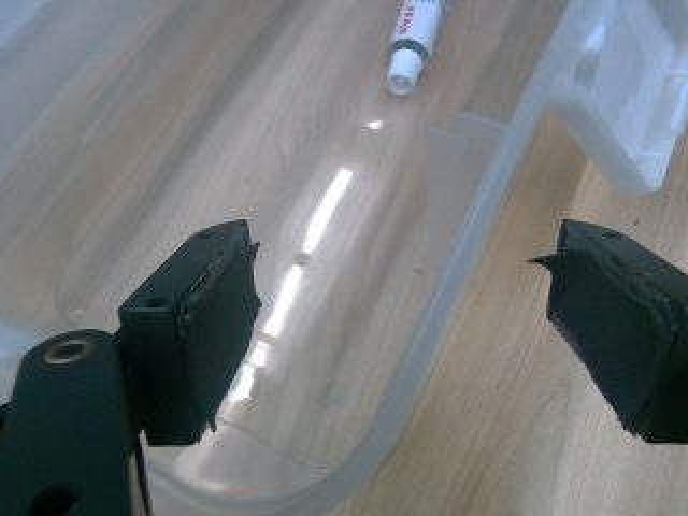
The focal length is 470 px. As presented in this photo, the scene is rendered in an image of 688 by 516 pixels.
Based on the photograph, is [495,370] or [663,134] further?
[495,370]

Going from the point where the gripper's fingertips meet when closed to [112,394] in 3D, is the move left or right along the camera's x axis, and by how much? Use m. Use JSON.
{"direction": "left", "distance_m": 0.047}

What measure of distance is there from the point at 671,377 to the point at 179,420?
0.08 m

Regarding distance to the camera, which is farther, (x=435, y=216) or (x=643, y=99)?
(x=435, y=216)

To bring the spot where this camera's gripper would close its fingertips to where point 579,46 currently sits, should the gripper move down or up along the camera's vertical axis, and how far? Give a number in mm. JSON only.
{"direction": "up", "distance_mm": 54}

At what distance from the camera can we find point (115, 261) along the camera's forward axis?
0.22 meters

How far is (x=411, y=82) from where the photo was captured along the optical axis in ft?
0.71

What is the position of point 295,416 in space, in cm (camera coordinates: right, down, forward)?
(-1.8, 6.1, 18.1)

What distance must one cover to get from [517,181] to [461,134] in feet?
0.12

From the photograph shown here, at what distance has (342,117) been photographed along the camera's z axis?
233 millimetres

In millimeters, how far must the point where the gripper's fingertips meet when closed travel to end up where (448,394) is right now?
84

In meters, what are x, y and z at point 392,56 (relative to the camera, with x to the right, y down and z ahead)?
(0.023, -0.095, 0.220)

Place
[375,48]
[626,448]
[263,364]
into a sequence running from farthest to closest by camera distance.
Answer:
1. [375,48]
2. [263,364]
3. [626,448]

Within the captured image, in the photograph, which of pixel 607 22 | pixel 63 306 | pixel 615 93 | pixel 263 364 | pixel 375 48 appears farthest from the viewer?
pixel 375 48

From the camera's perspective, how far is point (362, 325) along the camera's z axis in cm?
19.0

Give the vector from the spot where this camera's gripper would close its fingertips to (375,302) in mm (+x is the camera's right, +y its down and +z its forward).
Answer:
(-3, 16, 82)

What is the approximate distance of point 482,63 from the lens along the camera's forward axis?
9.12 inches

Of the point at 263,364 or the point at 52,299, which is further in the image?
the point at 52,299

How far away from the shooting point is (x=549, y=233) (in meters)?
0.19

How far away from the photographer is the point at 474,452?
165 mm

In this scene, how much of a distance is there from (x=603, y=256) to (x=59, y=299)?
0.23m

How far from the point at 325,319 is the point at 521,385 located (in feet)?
0.26

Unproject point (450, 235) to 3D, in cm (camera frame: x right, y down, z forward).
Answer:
(4.6, -1.0, 19.9)

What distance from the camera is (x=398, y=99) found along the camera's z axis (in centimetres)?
23.1

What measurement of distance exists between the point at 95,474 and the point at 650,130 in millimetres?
166

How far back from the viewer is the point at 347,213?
0.21m

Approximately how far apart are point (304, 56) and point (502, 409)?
201 millimetres
